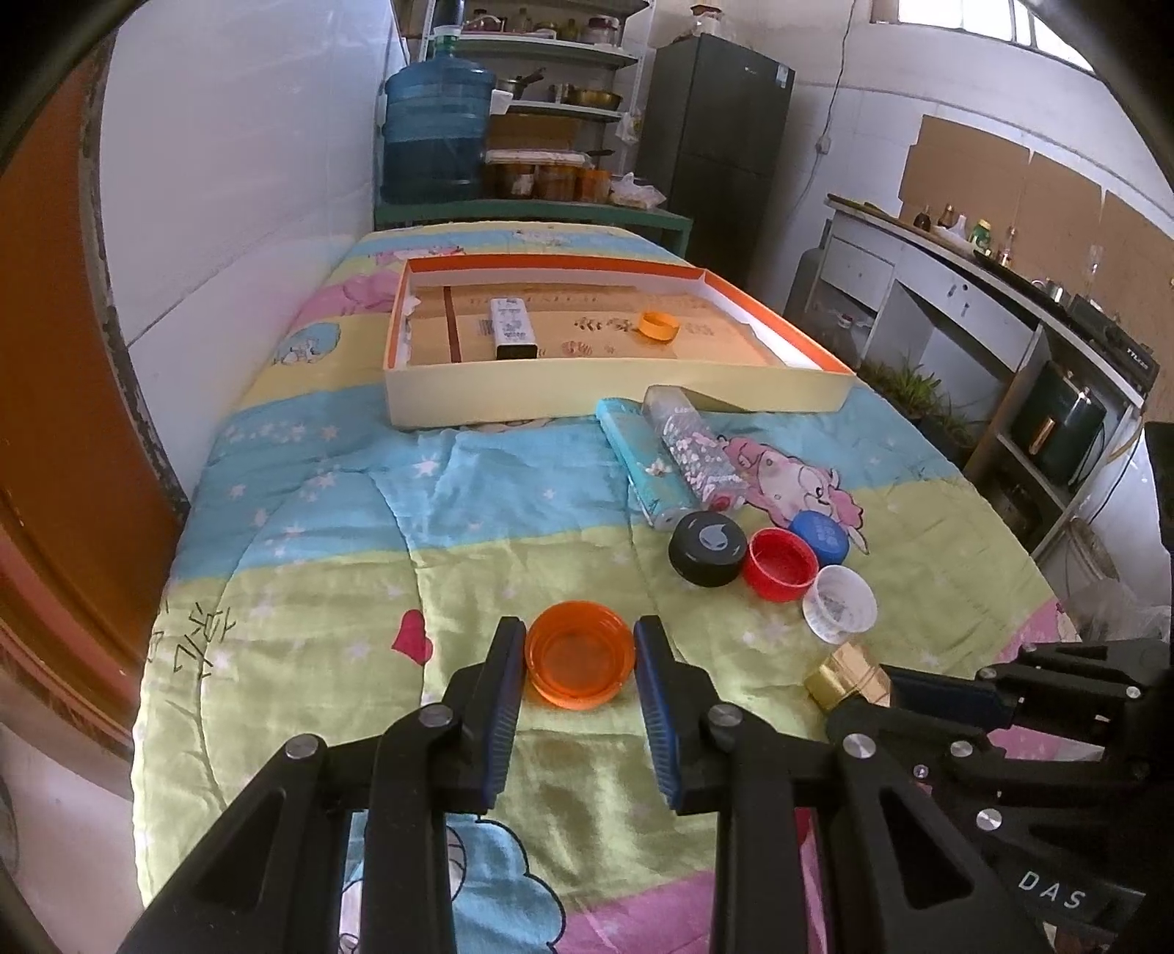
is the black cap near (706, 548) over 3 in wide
No
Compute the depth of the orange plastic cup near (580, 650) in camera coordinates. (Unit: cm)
About 12.3 cm.
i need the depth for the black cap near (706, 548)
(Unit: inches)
About 6.4 in from the camera.
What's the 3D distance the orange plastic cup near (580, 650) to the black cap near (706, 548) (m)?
0.065 m or so.
